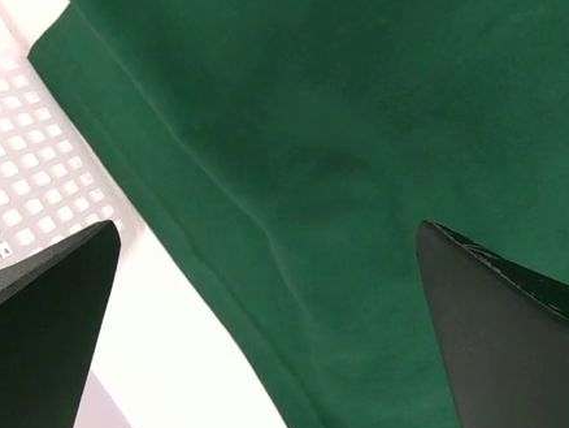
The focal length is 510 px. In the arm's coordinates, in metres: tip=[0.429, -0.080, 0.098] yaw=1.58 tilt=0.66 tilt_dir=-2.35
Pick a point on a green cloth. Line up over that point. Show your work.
Green cloth: pixel (317, 53)
Where the gripper would land: (360, 142)
Gap right in the image ≈ -0.020 m
Gap up in the image ≈ 0.035 m
Image right, in the arm's axes = (cos(yaw), sin(yaw)) = (cos(1.58), sin(1.58)) = (-0.009, 1.000)
Image up, in the arm's axes = (-sin(yaw), cos(yaw)) = (-1.000, -0.009)
Move = gap right × image right + gap up × image up = -0.020 × (-0.009, 1.000) + 0.035 × (-1.000, -0.009) = (-0.035, -0.020) m
Target = tip + move = (0.429, -0.080) + (-0.035, -0.020) = (0.394, -0.100) m
Length of the move = √((-0.035)² + (-0.020)²) = 0.040 m
Already lined up (within 0.02 m)? 0.040 ≥ 0.02, so no
